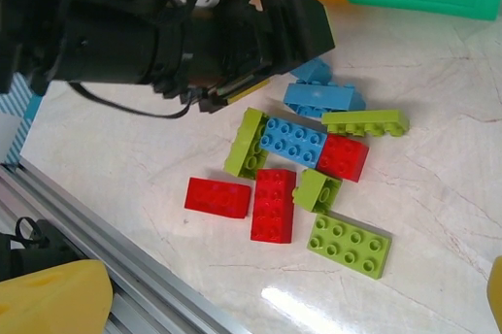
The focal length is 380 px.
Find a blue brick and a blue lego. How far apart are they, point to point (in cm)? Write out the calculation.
Blue brick: at (297, 143), depth ≈ 33.6 cm
Blue lego: at (310, 99), depth ≈ 32.4 cm
Difference in the image plane ≈ 3.9 cm
Depth difference = 33.6 - 32.4 = 1.2 cm
Straight-line distance = √(difference in the image plane² + depth difference²) = √(3.9² + 1.2²) = 4.1 cm
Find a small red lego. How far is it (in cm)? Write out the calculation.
Pixel: (273, 205)
Opposite edges: (270, 242), (276, 169)
Span in pixels = √((276 - 270)² + (242 - 169)²) = 73 px
Physical span ≈ 6.3 cm
Distance from the camera = focal length · physical span / span in pixels = 380 · 6.3 / 73 = 32.8 cm
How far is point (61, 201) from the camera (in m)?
0.54
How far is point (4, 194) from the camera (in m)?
0.62
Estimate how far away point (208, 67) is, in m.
0.25
